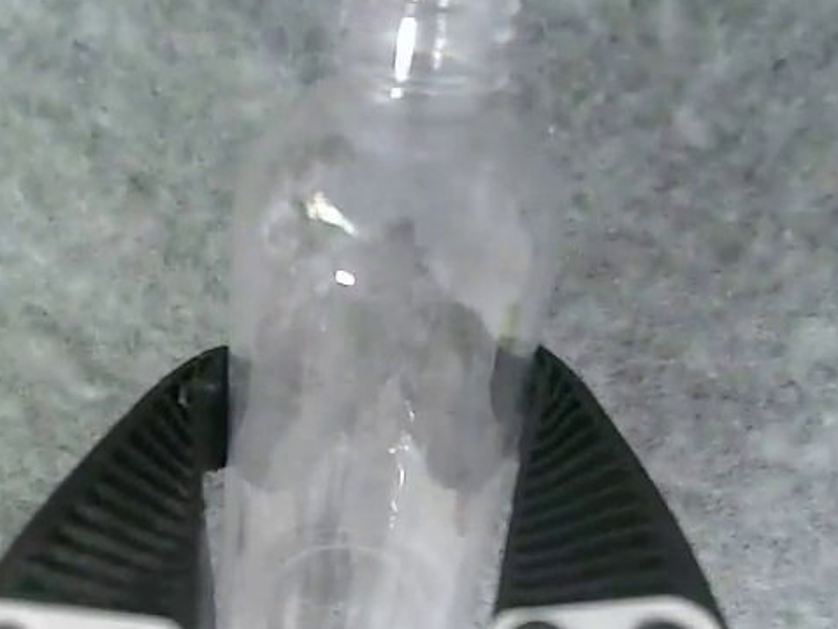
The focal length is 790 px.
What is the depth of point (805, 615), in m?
0.174
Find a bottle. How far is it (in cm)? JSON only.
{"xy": [396, 232], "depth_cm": 12.3}
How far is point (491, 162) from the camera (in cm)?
12.1
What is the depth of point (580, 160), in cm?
13.1
